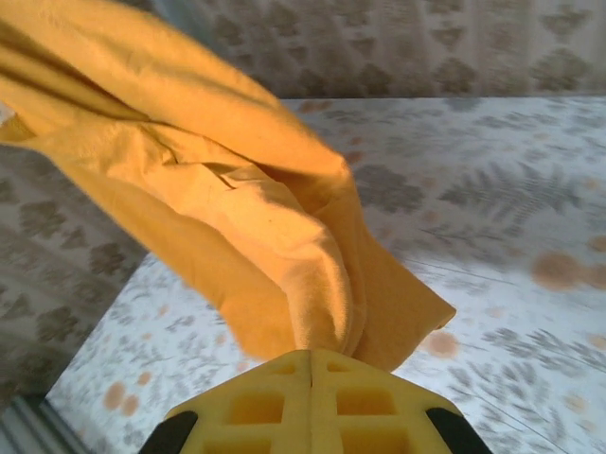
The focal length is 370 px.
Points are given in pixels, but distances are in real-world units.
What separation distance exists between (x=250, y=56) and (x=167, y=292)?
0.504 meters

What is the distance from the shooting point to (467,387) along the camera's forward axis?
362mm

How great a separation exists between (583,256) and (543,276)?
45mm

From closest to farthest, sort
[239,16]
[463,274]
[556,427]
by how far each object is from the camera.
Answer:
[556,427]
[463,274]
[239,16]

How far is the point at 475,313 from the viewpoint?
39.7 cm

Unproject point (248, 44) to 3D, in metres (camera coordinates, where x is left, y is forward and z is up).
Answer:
(0.116, 0.744, 0.368)

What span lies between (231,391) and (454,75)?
0.634 metres

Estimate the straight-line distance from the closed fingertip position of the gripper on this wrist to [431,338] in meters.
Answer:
0.347

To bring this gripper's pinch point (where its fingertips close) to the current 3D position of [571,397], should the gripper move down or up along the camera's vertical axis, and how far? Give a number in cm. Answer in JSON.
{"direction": "down", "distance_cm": 11.6}

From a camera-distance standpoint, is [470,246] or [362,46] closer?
[470,246]

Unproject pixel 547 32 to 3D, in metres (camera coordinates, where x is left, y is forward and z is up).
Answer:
(-0.312, 0.472, 0.251)

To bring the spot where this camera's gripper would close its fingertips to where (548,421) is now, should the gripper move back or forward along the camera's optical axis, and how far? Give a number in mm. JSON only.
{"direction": "forward", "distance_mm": 229}

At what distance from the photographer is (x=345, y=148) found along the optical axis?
0.635 meters

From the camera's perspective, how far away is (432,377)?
380 millimetres

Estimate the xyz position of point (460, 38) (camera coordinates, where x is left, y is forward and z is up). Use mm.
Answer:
(-225, 531, 274)

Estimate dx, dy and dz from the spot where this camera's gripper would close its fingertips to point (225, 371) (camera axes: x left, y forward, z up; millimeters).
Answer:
(107, 393, -155)

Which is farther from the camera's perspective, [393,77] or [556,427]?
[393,77]

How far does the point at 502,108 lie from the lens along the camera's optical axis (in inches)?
21.25

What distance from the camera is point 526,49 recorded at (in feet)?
1.644

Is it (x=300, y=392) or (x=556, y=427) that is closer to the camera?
(x=300, y=392)

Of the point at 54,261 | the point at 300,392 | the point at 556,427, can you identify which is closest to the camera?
the point at 300,392

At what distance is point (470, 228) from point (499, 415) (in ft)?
0.690

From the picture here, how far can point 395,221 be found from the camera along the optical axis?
508 mm

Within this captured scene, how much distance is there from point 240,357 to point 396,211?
289mm

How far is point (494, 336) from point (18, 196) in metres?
0.704

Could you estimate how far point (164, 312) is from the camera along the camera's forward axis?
1.949 feet

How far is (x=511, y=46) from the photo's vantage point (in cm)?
50.7
